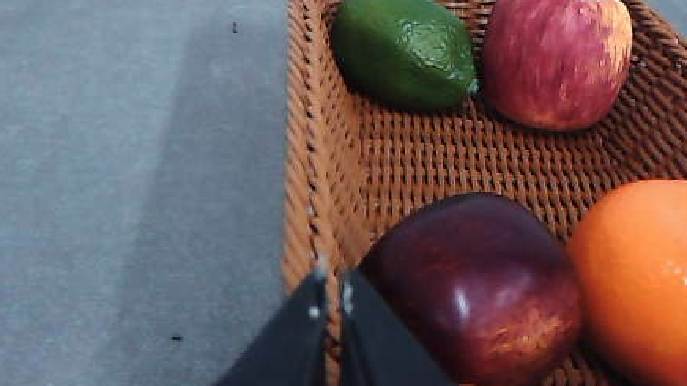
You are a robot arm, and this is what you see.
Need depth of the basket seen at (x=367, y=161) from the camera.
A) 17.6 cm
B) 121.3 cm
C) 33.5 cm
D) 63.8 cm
C
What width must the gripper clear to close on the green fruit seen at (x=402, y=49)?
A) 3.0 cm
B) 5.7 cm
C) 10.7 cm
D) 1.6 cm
B
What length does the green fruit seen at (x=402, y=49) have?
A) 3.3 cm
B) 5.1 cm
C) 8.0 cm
C
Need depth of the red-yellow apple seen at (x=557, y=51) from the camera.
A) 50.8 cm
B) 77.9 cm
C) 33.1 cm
C
